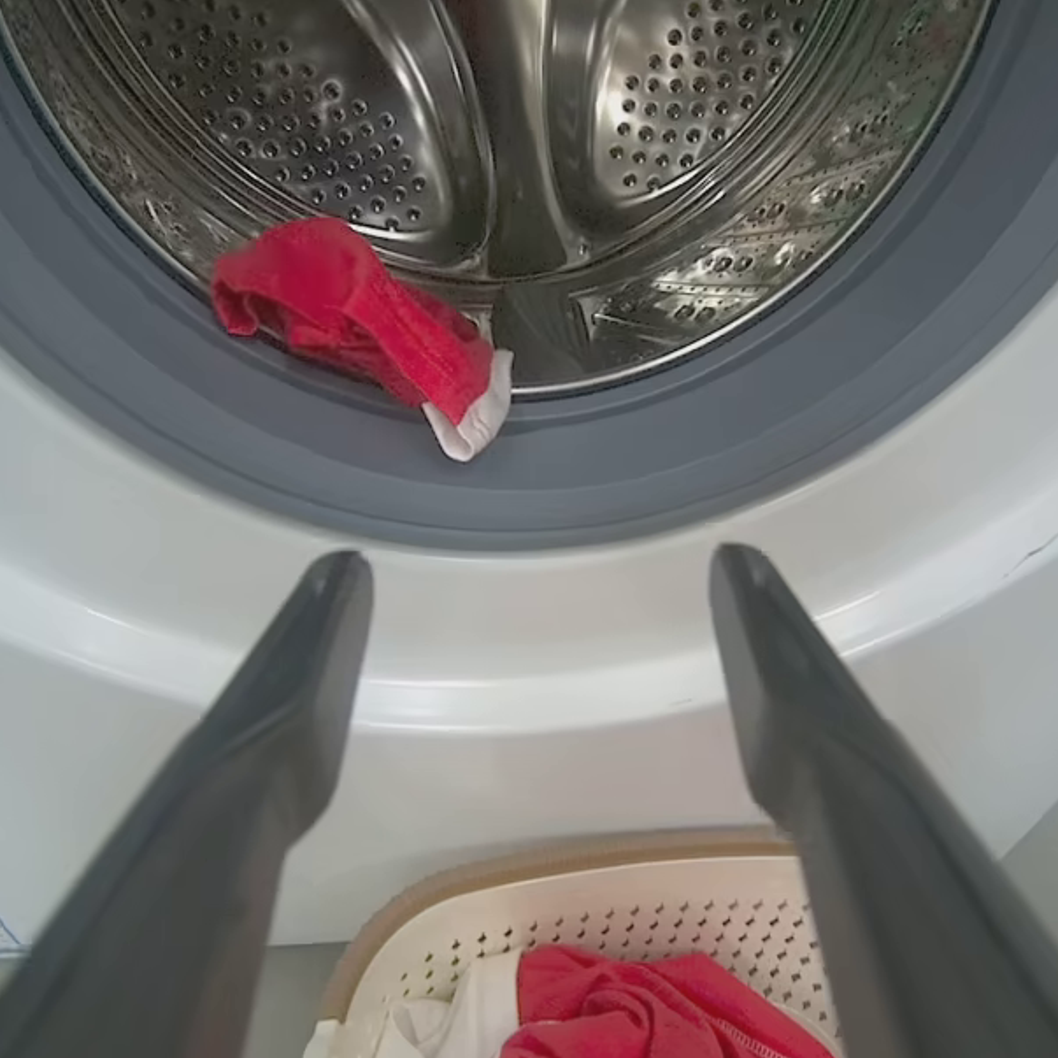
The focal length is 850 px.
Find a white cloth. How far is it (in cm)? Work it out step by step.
Pixel: (455, 1037)
Edge pixels: (388, 1019), (518, 1019)
Apparent size = 518 − 388 = 130 px
Real size ≈ 6.0 cm
Depth = focal length × real size / apparent size = 850 × 6.0 / 130 = 39.2 cm
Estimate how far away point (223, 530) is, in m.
0.294
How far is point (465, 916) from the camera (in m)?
0.379
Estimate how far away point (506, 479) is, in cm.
29.6
